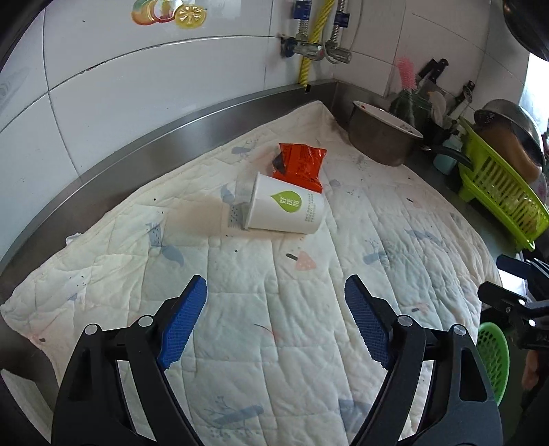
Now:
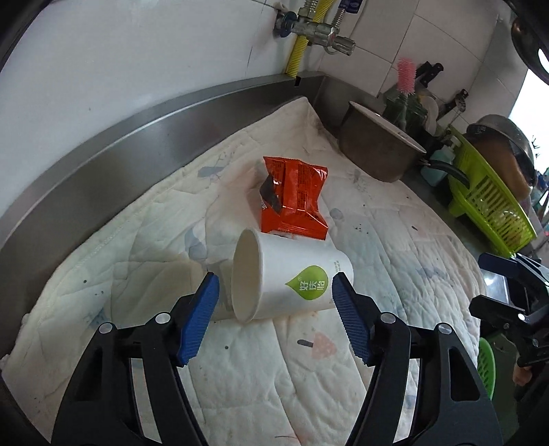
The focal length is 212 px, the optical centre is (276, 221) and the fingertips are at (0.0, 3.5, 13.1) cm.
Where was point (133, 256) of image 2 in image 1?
[185, 196]
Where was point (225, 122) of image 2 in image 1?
[251, 119]
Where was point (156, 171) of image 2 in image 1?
[203, 146]
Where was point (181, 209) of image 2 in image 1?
[220, 172]
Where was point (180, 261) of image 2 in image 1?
[216, 203]
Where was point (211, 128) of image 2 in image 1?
[241, 123]
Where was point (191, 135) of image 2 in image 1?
[227, 127]
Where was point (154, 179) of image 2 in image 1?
[202, 151]
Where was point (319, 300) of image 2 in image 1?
[297, 217]
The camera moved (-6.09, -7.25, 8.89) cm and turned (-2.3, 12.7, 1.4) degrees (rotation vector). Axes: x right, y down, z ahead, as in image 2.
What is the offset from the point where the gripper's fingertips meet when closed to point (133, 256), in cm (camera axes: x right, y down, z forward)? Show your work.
Same point in image 1: (185, 196)
Lens distortion: too large to triangulate
Depth ≈ 14.9 cm
Right of the camera ≈ -12.2 cm
Down from the camera ≈ 2.9 cm
From the fingertips = (right, down, depth) - fingertips = (-12.2, 2.9, 14.9) - (0.0, 3.5, 13.1) = (-12.2, -0.6, 1.8) cm
If I closed now, would that point be between the fingertips? no
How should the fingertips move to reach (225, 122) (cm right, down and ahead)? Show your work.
Same point in image 1: (251, 119)
Lens distortion: noticeable, but triangulation still works here
Without the rotation = (251, 119) rotated by (2.3, -12.7, -1.4) degrees = (197, 104)
Parallax in x = 197 - 225 = -28 px
Pixels from centre = 197 - 276 = -79 px
Depth = (focal length * move right - pixels from centre * move ahead) / parallax = (212 * (-6.09) - (-79) * 8.89) / (-28) = (-1291.08 - (-702.31)) / (-28) = -588.77 / (-28) = 21.0 cm
Right of the camera ≈ -5.6 cm
Down from the camera ≈ -10.9 cm
From the fingertips = (right, down, depth) - fingertips = (-5.6, -10.9, 21.0) - (0.0, 3.5, 13.1) = (-5.6, -14.4, 7.9) cm
If I closed now, would that point be between the fingertips? no
